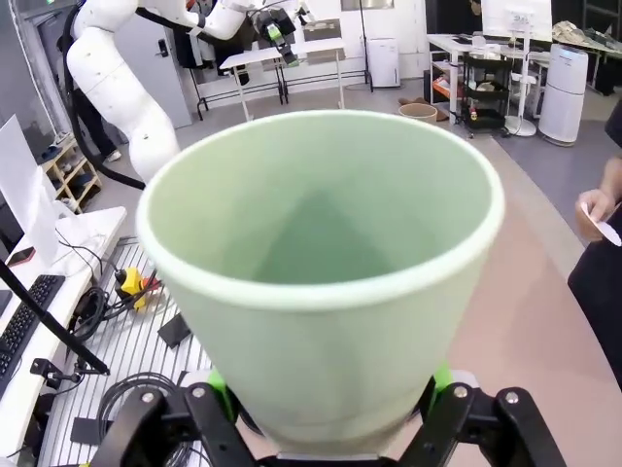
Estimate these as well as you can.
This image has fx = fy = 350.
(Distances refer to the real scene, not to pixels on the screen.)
What is the direct line distance between pixel column 356, row 269 and pixel column 527, row 448? Answer: ~8.5 centimetres
What is the direct line distance between pixel column 357, row 298 and pixel column 400, row 437? Answer: ~41.9 centimetres
What is the direct line distance between pixel column 468, row 130 and pixel column 565, row 220? Answer: ~128.0 centimetres
Which one's nearer, pixel column 527, row 448 or pixel column 400, row 437? Answer: Pixel column 527, row 448
Camera-wise, pixel column 565, row 220 or pixel column 357, row 298, which is closer? Answer: Pixel column 357, row 298
Which one's further back, pixel column 356, row 269 or pixel column 468, row 130? Answer: Pixel column 468, row 130
How far does the camera sit from pixel column 153, row 114? Answer: ~64.3 centimetres
